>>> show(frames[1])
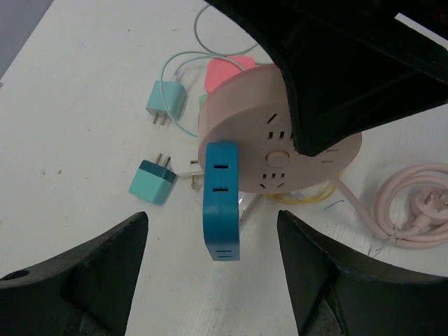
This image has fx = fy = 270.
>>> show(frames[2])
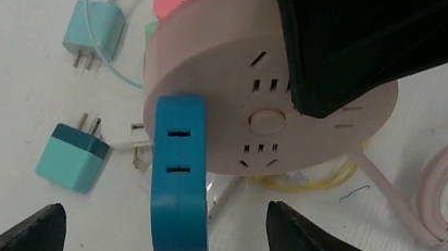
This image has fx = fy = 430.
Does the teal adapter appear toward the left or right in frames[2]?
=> left
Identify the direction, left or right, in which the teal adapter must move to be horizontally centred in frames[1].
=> right
